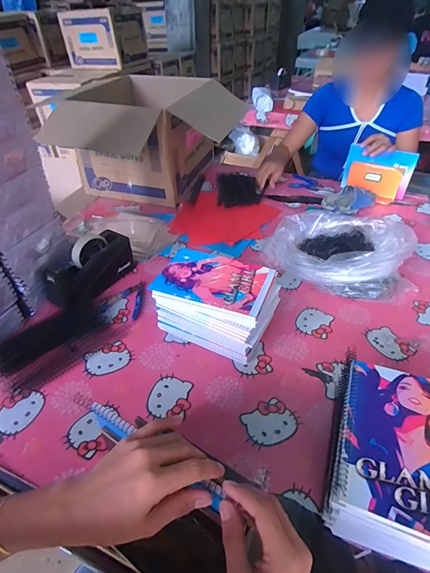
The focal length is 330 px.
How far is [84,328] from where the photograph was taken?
690 mm

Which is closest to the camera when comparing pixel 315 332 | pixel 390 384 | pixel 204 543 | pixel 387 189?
pixel 204 543

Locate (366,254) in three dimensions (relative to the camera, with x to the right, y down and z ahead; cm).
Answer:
(31.7, -6.6, 70.2)

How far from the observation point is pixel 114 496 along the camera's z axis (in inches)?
11.49

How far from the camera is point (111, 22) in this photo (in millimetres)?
2220

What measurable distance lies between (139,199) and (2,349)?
0.665 meters

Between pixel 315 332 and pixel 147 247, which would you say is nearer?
pixel 315 332

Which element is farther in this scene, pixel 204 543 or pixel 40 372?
pixel 40 372

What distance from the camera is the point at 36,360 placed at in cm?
64.0

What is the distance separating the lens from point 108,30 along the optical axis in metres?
2.243

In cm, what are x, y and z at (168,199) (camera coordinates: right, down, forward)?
(-15.2, -28.3, 109.2)

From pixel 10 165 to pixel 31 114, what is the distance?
7.288 feet

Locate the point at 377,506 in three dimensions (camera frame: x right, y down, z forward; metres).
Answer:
(0.169, 0.230, 0.350)

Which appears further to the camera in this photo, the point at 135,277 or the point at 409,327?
the point at 135,277

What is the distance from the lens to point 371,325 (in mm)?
700

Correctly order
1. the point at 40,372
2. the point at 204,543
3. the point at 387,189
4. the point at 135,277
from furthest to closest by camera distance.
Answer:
the point at 387,189 → the point at 135,277 → the point at 40,372 → the point at 204,543

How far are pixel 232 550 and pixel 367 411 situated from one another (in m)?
0.238

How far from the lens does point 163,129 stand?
95.2 centimetres

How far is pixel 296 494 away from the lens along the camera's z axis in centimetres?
46.5

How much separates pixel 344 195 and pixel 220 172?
0.464m

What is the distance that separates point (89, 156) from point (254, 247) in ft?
1.997

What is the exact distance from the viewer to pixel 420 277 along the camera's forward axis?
81.6 centimetres

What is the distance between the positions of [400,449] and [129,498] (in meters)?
0.309
